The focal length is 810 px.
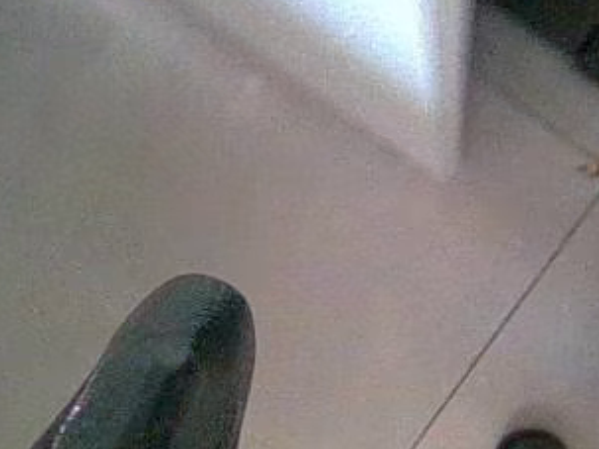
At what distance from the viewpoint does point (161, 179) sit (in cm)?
70.7

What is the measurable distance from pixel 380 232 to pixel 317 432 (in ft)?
0.566

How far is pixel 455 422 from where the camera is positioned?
641mm

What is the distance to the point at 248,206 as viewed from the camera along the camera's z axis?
2.255ft

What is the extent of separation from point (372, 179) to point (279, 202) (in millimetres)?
79

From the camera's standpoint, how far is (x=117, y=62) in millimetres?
725

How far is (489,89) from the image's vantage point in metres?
0.652

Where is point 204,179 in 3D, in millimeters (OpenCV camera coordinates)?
(-78, -37, 698)

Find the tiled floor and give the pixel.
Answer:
(60,171)

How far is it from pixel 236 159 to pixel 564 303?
0.968 feet

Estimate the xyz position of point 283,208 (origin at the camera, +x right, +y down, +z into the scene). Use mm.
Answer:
(-12, -12, 681)

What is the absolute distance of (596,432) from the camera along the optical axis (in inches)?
24.38

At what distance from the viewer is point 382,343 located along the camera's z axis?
657 millimetres

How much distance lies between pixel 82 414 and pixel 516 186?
0.606 meters

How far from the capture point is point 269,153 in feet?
2.252
